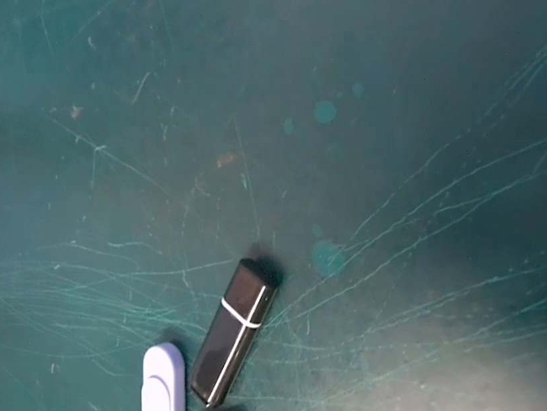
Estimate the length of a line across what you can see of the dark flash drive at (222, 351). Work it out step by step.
Physical size ≈ 5.7 cm
Endpoints: (201, 398), (261, 269)
Size in pixels = √((261 − 201)² + (398 − 269)²) = 142 px
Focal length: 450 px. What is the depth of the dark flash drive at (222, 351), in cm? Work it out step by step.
Depth = focal length × physical size ÷ size in pixels = 450 × 5.7 ÷ 142 = 18.1 cm
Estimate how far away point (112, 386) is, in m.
0.218
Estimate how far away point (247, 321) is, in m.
0.166
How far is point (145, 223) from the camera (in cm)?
19.9
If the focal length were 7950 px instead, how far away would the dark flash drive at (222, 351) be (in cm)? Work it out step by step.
Depth = focal length × physical size ÷ size in pixels = 7950 × 5.7 ÷ 142 = 319.1 cm
